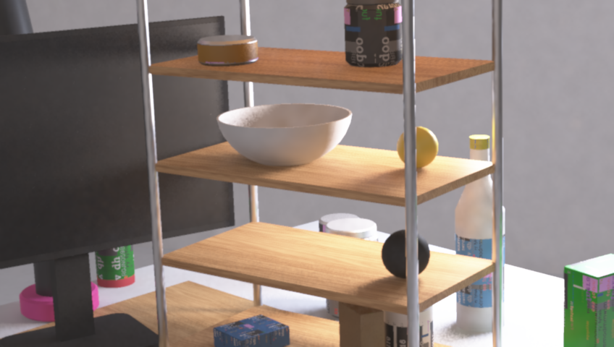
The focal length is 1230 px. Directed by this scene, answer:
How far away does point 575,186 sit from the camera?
500.7 centimetres

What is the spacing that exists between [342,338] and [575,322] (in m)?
0.326

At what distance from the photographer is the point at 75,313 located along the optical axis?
1.901 metres

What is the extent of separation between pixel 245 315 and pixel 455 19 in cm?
322.7

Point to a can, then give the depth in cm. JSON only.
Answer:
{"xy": [227, 50], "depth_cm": 170.6}

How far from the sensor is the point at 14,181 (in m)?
1.804

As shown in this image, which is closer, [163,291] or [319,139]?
[319,139]

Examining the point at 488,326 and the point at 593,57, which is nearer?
the point at 488,326

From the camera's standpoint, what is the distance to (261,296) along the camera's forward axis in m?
2.021

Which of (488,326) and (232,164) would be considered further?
(488,326)

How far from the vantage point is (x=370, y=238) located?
1961 mm

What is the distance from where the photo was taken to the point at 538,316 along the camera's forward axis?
1963 mm

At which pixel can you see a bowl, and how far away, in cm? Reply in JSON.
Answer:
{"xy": [284, 139], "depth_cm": 167.7}

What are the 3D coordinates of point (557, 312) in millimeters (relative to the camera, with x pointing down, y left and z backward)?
(224, -402, -1979)

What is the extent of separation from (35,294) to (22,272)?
3.448 meters

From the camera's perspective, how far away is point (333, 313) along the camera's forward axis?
78.22 inches

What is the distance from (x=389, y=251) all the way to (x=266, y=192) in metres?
3.818

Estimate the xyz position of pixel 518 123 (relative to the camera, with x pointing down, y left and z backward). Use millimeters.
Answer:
(-205, -864, -5023)

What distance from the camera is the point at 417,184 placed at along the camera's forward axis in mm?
1599
